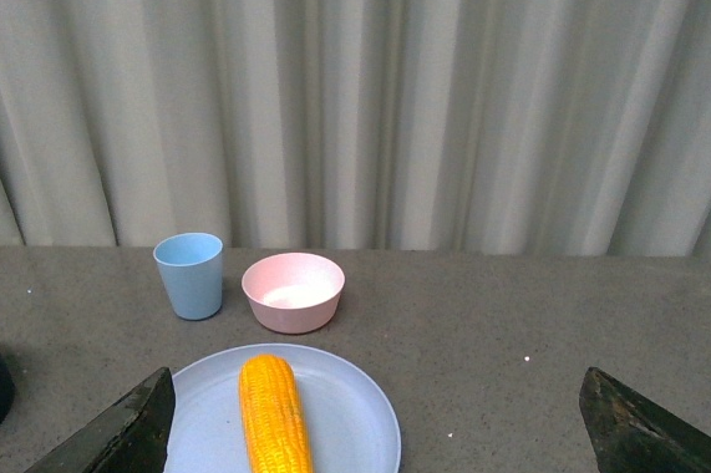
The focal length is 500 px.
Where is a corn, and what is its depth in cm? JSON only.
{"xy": [274, 430], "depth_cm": 38.2}
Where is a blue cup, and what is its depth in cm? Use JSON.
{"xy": [189, 271], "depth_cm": 53.8}
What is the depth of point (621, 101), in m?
0.62
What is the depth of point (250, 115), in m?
0.65
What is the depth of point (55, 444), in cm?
43.1
